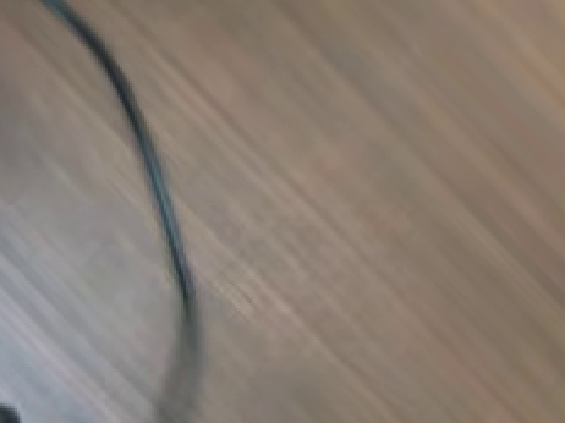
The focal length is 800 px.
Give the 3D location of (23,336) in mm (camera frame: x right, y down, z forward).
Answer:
(-62, 30, 209)

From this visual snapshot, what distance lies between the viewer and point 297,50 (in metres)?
0.27

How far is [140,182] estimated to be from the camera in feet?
0.77

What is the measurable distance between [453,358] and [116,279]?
0.10 m

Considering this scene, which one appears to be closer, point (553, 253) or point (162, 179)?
point (162, 179)

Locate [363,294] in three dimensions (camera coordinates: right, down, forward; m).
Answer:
(0.025, 0.025, 0.242)

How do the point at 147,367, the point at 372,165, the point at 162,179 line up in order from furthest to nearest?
the point at 372,165 → the point at 162,179 → the point at 147,367

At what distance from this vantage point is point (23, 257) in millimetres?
216

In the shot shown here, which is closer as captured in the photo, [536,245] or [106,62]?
[106,62]

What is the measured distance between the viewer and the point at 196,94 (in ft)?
0.82

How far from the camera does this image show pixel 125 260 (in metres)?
0.22

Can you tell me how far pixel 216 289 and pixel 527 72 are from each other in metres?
0.16

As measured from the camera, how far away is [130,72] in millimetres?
247

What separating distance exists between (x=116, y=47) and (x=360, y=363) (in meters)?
0.12

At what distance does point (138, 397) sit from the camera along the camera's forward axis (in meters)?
0.21

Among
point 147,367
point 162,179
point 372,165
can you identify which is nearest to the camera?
point 147,367

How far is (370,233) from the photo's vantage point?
251mm

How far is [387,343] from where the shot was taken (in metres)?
0.24

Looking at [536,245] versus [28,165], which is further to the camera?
[536,245]

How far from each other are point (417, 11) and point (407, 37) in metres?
0.01

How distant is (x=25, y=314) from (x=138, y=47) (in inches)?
3.45

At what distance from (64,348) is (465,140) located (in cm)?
14.9

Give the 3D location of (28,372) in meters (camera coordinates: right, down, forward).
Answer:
(-0.060, 0.039, 0.206)
